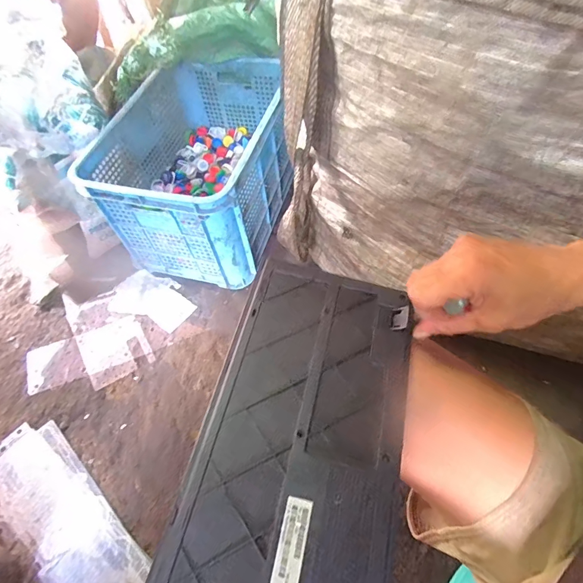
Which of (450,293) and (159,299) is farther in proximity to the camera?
(159,299)

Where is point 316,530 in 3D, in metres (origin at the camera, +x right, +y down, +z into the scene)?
(0.017, 0.160, 0.253)

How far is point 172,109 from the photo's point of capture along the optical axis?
1.035m

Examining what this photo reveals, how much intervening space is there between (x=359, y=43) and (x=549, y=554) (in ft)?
1.840

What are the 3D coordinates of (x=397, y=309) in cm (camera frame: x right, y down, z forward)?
(9.6, 1.6, 34.1)

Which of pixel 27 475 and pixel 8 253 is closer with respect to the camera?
pixel 27 475

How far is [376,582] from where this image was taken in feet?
0.789

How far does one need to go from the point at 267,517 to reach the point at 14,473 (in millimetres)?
721

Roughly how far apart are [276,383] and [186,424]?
0.556 meters

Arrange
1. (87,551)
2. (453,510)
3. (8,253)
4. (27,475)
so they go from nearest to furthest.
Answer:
1. (453,510)
2. (87,551)
3. (27,475)
4. (8,253)

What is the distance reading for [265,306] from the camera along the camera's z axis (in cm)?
33.4

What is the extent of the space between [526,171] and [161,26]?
1.049 metres

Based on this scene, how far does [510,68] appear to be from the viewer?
0.353 metres

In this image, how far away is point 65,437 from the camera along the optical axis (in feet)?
2.504

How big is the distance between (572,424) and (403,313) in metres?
0.598

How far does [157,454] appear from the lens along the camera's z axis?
749 millimetres

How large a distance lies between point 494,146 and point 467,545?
1.394ft

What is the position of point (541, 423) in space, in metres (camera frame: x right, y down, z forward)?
(0.232, 0.123, 0.352)

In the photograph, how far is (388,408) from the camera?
302 mm

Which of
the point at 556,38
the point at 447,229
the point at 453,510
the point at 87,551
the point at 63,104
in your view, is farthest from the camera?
the point at 63,104

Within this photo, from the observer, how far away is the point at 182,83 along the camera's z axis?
1012 millimetres

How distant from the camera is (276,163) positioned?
95.8 centimetres

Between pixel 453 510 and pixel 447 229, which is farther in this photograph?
pixel 447 229
